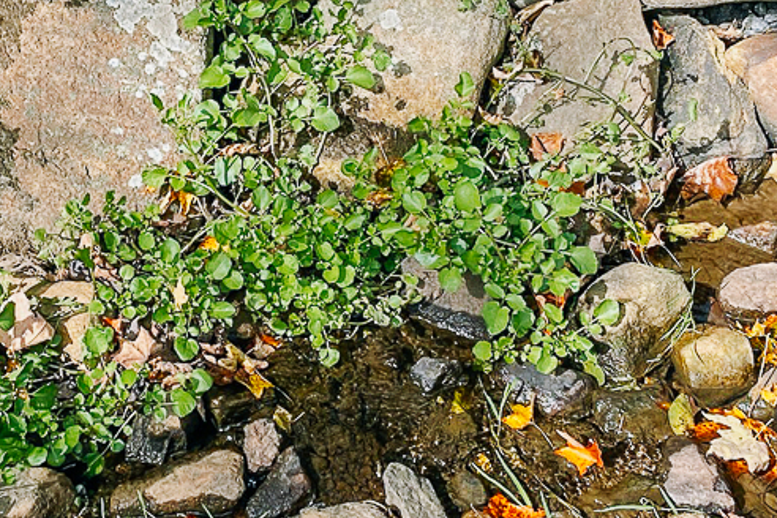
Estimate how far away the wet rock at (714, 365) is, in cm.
313.9
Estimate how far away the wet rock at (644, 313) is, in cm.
322.7
